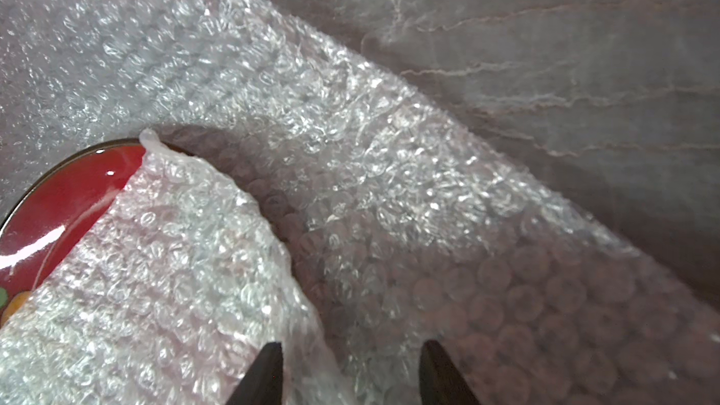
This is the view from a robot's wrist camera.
How far must I push the gripper forward so the fingertips line up with the spread-out bubble wrap at <80, 42>, in inches?
Estimated 5.1 inches.
How far must I translate sideways so my jaws align with the spread-out bubble wrap at <80, 42>, in inches?
Estimate: 5.7 inches to the left.
